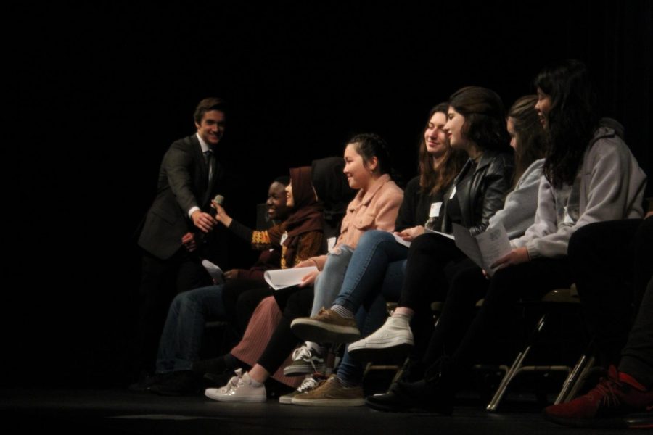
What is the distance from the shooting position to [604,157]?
5141 millimetres

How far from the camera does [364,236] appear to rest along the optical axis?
6305 millimetres

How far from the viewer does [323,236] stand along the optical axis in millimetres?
8344

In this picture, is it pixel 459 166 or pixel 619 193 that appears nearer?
pixel 619 193

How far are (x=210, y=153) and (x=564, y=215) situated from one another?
15.6ft

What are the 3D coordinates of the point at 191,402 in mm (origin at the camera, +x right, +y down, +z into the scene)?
(-469, 646, 6926)

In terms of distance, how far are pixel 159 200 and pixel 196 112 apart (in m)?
0.49

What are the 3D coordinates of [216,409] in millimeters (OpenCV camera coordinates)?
(-334, 583, 6043)

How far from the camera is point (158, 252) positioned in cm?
961

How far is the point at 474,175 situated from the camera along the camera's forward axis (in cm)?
634

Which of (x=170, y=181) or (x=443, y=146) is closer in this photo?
(x=443, y=146)

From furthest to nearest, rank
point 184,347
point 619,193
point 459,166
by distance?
point 184,347, point 459,166, point 619,193

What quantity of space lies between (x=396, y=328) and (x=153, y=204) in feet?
15.5

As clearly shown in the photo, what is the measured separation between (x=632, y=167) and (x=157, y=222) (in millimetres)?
4934

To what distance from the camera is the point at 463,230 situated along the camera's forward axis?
526 centimetres

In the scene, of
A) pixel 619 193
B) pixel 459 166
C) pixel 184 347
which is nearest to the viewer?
pixel 619 193

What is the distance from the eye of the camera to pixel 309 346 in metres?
6.80

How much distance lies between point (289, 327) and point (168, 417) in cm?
211

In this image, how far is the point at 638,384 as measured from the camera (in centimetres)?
408

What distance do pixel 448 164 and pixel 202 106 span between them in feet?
10.0

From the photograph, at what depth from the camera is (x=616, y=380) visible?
13.5 ft

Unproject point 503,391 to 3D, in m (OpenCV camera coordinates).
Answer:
(0.50, 0.49, 5.62)

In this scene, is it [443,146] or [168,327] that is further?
[168,327]
